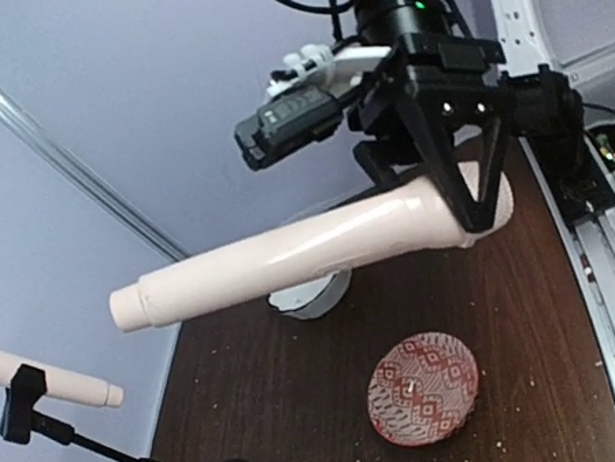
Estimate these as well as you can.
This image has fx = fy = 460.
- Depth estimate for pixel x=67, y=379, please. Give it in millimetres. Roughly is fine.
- 403 mm.
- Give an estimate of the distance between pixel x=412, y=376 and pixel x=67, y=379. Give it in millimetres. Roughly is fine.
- 358 mm.
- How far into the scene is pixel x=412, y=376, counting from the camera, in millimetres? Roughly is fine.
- 462 mm.
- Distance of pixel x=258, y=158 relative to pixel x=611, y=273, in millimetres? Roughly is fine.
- 383 mm.
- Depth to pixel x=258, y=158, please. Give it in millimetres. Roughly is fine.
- 228 mm.
